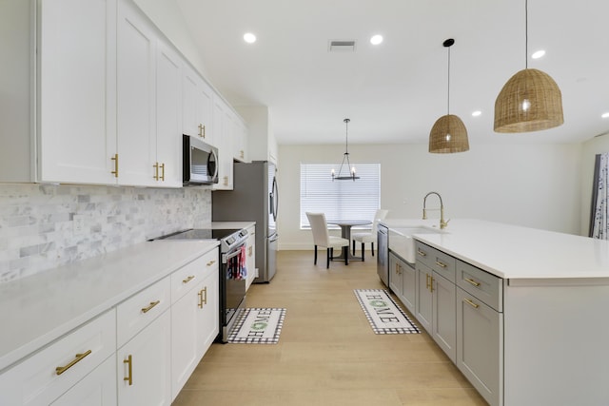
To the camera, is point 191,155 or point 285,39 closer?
point 191,155

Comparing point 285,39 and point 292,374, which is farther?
point 285,39

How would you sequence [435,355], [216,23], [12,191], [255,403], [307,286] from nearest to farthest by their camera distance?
[12,191] < [255,403] < [435,355] < [216,23] < [307,286]

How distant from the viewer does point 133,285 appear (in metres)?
1.14

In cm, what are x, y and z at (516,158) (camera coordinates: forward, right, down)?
(636, 499, -105)

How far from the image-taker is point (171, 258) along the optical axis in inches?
63.8

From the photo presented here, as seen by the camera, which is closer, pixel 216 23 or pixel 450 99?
pixel 216 23

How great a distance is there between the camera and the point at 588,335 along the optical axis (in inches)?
55.6

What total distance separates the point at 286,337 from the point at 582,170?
7.93 meters

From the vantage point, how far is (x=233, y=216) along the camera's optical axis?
3.85 meters

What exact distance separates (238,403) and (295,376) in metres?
0.43

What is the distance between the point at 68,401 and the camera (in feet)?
2.72

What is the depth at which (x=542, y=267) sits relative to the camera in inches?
56.7

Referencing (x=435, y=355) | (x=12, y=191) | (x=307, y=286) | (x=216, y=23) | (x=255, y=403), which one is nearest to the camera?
(x=12, y=191)

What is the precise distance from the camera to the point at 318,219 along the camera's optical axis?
4.81 metres

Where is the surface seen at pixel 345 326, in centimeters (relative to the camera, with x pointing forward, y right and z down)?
(264, 41, 121)

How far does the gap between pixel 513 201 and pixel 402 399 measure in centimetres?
651

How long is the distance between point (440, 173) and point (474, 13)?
156 inches

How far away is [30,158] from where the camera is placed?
1.03 m

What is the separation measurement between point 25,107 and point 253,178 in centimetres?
286

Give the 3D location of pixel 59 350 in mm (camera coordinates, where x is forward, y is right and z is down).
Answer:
(804, -731, 440)

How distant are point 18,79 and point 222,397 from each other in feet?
6.33

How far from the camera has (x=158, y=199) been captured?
8.02ft
